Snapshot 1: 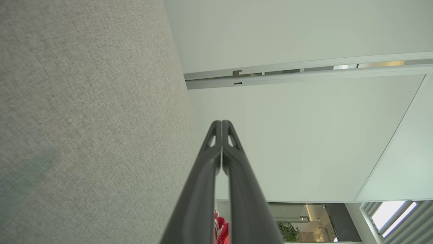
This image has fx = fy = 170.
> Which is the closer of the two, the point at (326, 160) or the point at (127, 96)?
point at (127, 96)
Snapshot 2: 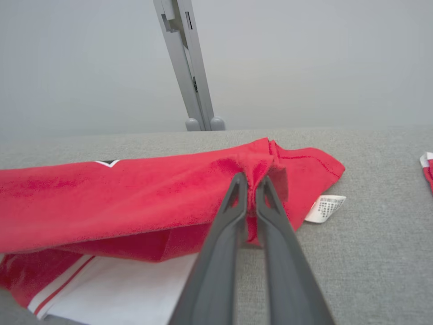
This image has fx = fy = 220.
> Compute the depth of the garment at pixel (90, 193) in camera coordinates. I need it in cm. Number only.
18.0
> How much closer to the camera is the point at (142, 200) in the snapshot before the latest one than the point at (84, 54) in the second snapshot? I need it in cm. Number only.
38.9
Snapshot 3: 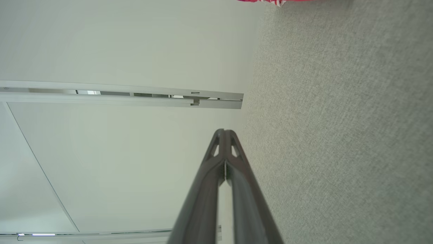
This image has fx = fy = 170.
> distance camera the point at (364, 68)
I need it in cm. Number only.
12.4
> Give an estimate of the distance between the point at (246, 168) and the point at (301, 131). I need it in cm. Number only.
14.3
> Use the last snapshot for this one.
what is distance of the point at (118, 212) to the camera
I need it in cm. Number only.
102.9
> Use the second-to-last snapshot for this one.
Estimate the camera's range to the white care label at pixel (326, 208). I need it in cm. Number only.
18.9
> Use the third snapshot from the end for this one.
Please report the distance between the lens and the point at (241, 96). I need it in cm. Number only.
73.2
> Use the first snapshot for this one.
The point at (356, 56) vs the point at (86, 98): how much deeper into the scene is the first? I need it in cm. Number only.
46.3
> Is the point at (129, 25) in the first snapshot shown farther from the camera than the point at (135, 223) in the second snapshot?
yes
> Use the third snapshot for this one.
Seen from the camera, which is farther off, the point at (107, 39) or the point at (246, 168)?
point at (107, 39)
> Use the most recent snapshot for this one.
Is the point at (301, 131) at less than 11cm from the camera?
no
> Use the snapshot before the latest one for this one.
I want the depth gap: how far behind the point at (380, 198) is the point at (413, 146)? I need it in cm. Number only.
5.4
